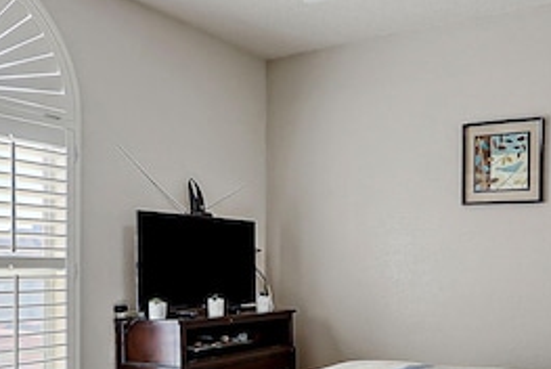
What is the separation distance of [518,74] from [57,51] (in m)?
2.33

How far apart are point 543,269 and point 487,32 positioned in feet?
4.49

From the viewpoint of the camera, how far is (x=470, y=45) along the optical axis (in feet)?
12.2

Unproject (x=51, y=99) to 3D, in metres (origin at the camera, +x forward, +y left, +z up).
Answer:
(3.27, 1.00, 0.37)

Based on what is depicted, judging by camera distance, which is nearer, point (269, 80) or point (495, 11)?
point (495, 11)

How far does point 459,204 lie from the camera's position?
3649mm

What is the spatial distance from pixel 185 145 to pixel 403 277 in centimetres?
149

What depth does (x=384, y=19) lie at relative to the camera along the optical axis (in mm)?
3814

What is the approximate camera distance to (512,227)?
344cm

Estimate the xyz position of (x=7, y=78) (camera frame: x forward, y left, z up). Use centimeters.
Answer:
(311, 113, 43)

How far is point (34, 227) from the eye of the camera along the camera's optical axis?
10.2 ft

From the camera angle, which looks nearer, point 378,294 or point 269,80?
point 378,294

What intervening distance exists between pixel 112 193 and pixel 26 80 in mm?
656

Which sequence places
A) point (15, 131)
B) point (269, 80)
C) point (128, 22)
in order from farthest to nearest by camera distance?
point (269, 80), point (128, 22), point (15, 131)

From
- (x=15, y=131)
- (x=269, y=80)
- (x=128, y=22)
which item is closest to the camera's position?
(x=15, y=131)

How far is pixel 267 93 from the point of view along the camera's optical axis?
15.1 ft

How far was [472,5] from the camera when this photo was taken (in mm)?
3535

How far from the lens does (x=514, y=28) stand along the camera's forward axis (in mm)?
3561

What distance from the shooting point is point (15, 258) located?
303 cm

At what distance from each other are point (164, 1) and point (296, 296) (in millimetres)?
1913

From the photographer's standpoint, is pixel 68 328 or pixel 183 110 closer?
pixel 68 328

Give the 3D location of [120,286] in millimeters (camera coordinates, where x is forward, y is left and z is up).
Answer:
(3485, 785, -541)

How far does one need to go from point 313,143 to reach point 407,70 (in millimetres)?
784
